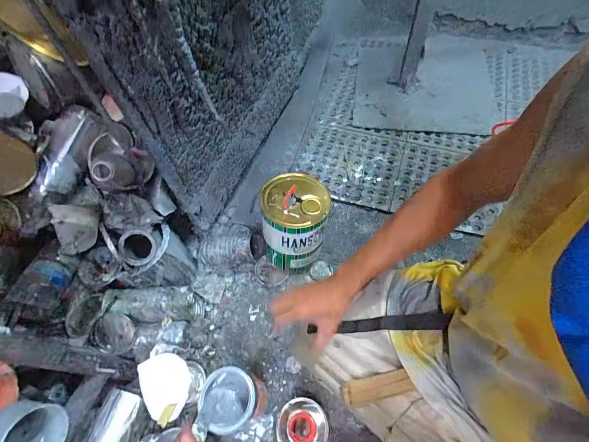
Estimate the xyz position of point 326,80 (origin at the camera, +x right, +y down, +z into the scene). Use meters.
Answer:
(0.122, -0.534, 1.171)

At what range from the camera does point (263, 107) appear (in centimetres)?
91.5

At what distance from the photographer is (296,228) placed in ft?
2.169

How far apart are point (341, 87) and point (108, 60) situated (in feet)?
2.938

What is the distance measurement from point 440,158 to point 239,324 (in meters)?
0.788

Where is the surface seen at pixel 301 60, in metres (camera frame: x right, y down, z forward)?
(0.026, -0.568, 1.091)

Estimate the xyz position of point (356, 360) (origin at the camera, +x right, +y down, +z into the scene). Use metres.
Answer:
(0.109, 0.246, 0.541)

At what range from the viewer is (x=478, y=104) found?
3.503 feet

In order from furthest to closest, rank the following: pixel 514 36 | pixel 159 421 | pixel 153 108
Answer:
pixel 514 36, pixel 159 421, pixel 153 108

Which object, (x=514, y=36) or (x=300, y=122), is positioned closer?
(x=300, y=122)

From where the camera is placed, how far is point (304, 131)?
1066mm

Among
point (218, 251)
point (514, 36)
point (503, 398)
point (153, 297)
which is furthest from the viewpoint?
point (514, 36)

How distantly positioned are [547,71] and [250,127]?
1.151 metres

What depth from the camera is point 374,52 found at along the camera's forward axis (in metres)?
1.281

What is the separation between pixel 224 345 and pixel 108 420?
25.5 cm

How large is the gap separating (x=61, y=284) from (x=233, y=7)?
0.648m

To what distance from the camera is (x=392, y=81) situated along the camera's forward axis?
1.139 metres

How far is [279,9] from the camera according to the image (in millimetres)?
855

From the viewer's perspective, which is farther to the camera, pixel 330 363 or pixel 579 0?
pixel 579 0

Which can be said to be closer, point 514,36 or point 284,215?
point 284,215

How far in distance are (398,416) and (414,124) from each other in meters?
0.884

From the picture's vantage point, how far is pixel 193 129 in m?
0.657

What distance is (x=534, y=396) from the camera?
0.921 feet
